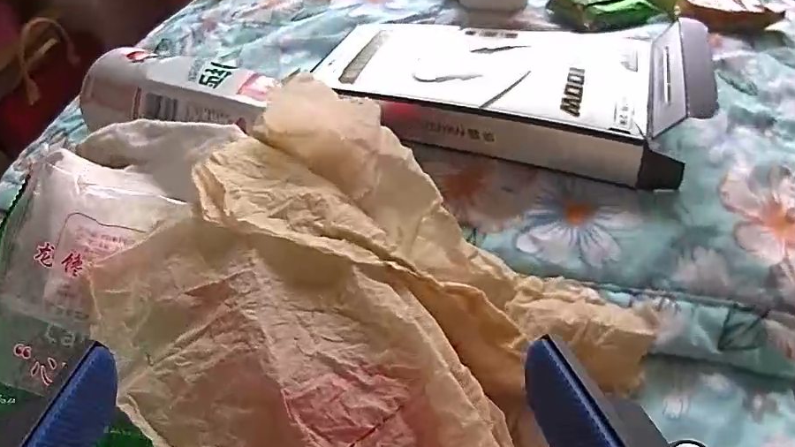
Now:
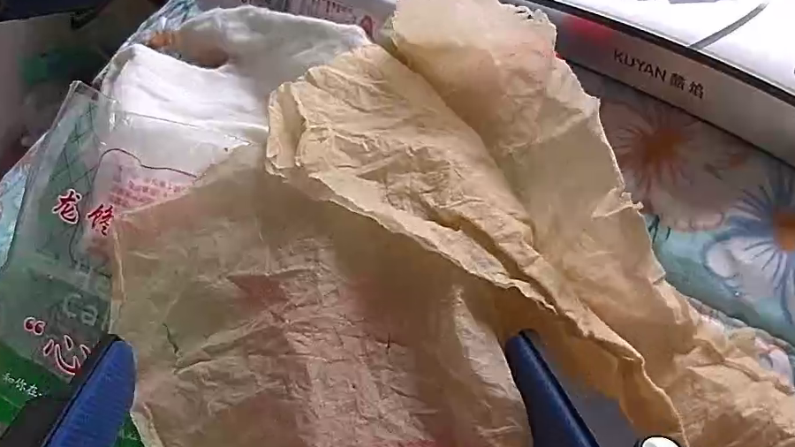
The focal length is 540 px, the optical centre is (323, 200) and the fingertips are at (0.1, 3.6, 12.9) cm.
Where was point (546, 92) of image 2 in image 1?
[378, 151]
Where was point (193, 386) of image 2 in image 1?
[170, 370]
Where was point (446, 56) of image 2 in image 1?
[305, 138]
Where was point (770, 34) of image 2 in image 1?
[539, 87]
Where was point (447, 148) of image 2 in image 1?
[322, 192]
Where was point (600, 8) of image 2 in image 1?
[409, 94]
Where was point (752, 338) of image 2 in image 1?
[562, 282]
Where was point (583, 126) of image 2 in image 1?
[406, 167]
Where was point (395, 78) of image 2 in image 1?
[271, 156]
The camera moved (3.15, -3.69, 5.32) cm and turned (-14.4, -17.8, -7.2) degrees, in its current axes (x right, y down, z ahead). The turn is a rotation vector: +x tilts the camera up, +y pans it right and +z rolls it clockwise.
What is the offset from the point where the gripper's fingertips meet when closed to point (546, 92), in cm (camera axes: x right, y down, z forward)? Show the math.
Match in image 1: (378, 151)
Lens distortion: too large to triangulate
Depth ≈ 12.6 cm
Right of the camera ≈ 5.6 cm
Down from the camera ≈ -2.7 cm
From the fingertips = (right, down, depth) - fingertips = (5.6, -2.7, 12.6) - (0.1, 3.6, 12.9) = (5.5, -6.3, -0.3) cm
Is that point where the fingertips would close? no
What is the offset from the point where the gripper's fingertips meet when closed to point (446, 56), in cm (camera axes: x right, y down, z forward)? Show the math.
Match in image 1: (305, 138)
Lens distortion: too large to triangulate
Depth ≈ 13.1 cm
Right of the camera ≈ 3.1 cm
Down from the camera ≈ -3.7 cm
From the fingertips = (right, down, depth) - fingertips = (3.1, -3.7, 13.1) - (0.1, 3.6, 12.9) = (3.0, -7.3, 0.2) cm
Is that point where the fingertips would close? no
